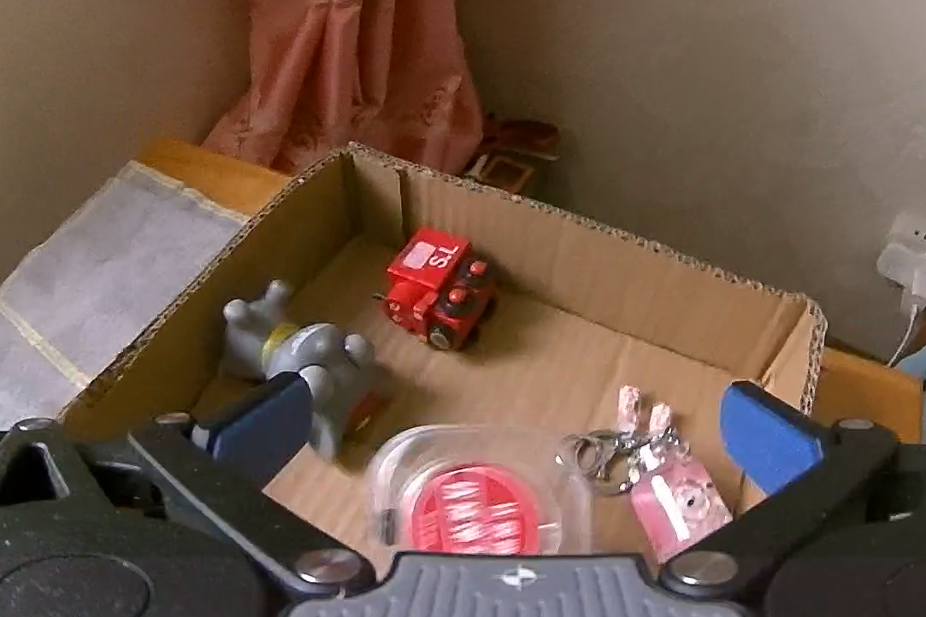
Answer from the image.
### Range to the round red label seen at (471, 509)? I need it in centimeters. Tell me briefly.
About 20.7 cm from the camera.

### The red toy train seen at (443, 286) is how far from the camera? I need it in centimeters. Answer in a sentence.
That's 30.2 cm.

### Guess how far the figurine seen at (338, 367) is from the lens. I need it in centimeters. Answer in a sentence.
I'd estimate 25.2 cm.

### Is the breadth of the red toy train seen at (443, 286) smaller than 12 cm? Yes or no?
yes

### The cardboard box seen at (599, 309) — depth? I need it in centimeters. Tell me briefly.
Depth: 31.9 cm.

